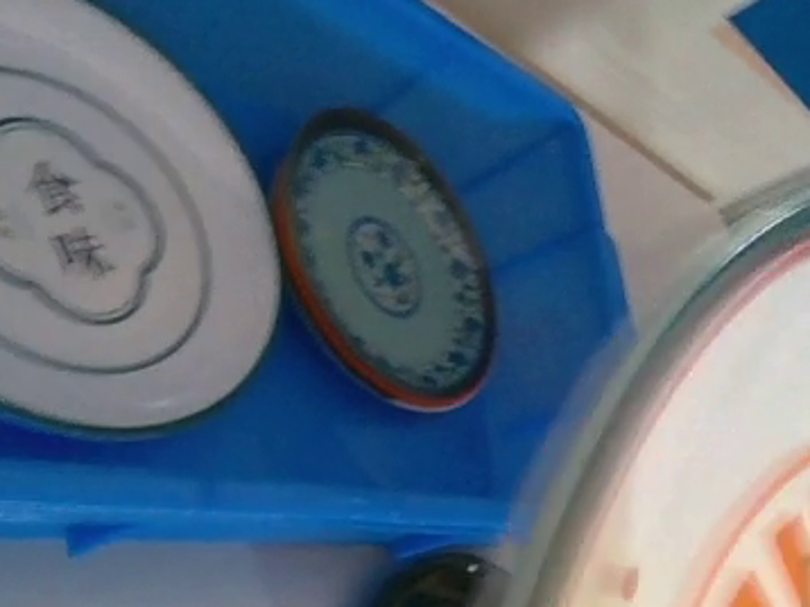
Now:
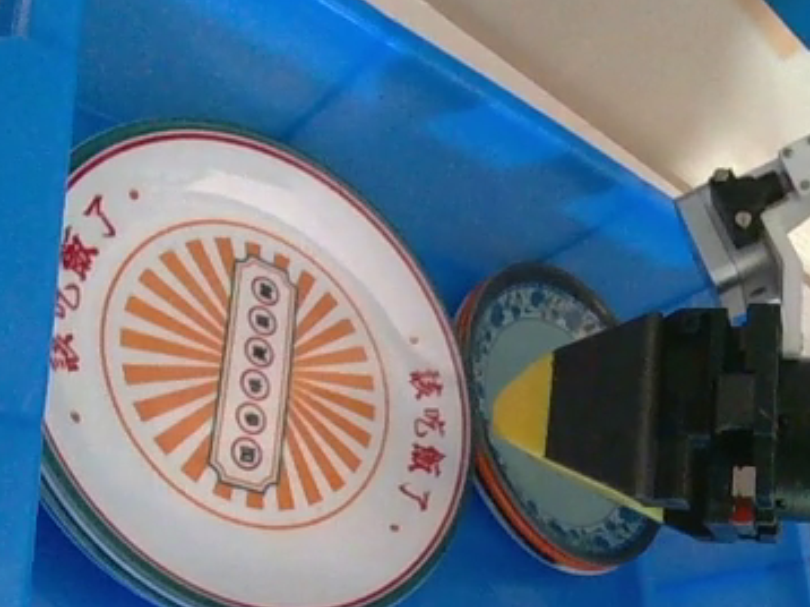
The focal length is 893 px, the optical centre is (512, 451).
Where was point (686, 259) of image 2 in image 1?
[509, 109]
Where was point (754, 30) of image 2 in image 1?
out of view
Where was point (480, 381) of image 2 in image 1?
[305, 218]
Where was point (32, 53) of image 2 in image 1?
out of view
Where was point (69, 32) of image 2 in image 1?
out of view
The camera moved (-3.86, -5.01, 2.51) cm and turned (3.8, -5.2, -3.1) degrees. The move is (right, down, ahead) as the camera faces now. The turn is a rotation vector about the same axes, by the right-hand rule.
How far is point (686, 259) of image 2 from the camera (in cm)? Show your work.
Match in image 1: (509, 109)
Lens distortion: small
Corrected for the turn = (509, 109) rotated by (-3.8, 5.2, 3.1) degrees = (606, 176)
Parallax in y = 176 - 259 = -83 px
Pixels from centre = 176 - 451 = -275 px
Depth = (focal length × move down - pixels from centre × move ahead) / parallax = (893 × (-5.01) - (-275) × 2.51) / (-83) = (-4473.93 - (-690.25)) / (-83) = -3783.68 / (-83) = 45.6 cm
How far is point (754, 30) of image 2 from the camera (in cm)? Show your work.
Match in image 1: out of view, so can't triangulate
Depth by eye ≈ 53.8 cm
